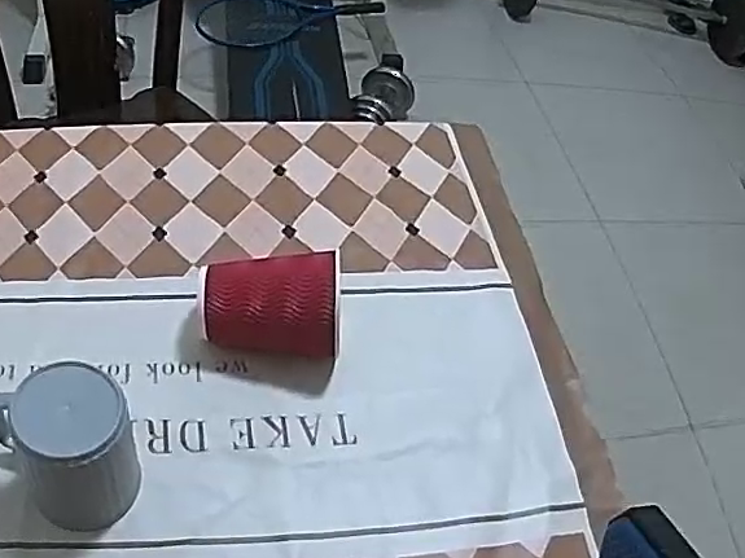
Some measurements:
When the grey mug is pulled away from the red ribbed cup, which side of the grey mug goes last, left or right?

Right.

If I tell you to grab whichever is farther left in the image, which do you take, the grey mug or the red ribbed cup?

The grey mug.

Trimming the picture strip by strip from its bottom, does the grey mug survive longer than the red ribbed cup?

No.

